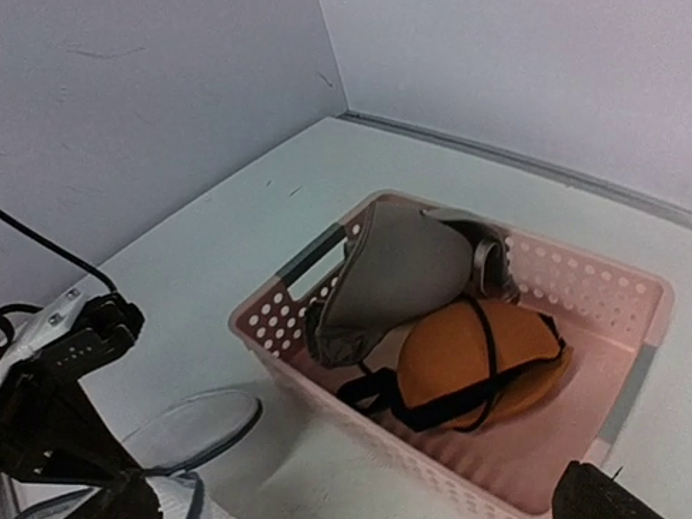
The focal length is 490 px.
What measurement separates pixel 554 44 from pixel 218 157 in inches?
20.86

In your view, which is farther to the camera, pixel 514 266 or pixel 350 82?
pixel 350 82

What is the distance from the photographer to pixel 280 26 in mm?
744

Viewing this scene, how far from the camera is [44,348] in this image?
196 millimetres

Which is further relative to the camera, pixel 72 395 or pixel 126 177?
pixel 126 177

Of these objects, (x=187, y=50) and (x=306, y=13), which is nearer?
(x=187, y=50)

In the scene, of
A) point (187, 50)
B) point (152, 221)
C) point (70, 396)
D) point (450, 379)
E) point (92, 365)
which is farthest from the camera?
point (152, 221)

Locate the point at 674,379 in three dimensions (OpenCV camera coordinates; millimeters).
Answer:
(265, 98, 324)

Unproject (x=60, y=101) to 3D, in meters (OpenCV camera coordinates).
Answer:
(-0.390, -0.215, 0.561)

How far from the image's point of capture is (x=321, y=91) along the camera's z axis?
848 mm

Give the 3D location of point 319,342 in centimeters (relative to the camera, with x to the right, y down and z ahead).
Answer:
(-2.2, 6.9, 39.8)

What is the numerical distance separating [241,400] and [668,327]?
15.43 inches

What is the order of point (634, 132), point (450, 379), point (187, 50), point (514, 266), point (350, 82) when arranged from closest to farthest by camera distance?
point (450, 379), point (514, 266), point (634, 132), point (187, 50), point (350, 82)

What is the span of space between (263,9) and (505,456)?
0.717 meters

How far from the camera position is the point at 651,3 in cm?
38.0

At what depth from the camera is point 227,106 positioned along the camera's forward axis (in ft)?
2.419

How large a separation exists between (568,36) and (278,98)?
487 mm

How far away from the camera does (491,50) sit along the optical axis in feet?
1.902

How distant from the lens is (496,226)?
38.8cm

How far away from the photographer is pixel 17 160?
1.802 ft

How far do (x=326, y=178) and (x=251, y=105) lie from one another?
20.2 centimetres

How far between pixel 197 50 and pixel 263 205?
26.4cm

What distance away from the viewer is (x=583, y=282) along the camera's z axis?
35.7 cm
